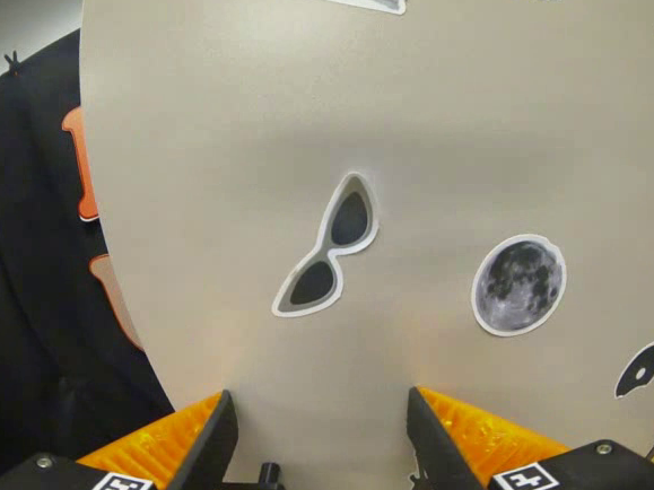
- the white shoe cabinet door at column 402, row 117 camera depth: 4.7 inches.
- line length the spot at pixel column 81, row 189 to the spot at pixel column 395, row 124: 29.0 inches.
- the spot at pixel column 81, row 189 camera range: 24.9 inches.
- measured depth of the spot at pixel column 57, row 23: 27.5 inches.
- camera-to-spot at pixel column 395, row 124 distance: 4.7 inches.
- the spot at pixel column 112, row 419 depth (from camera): 26.8 inches.
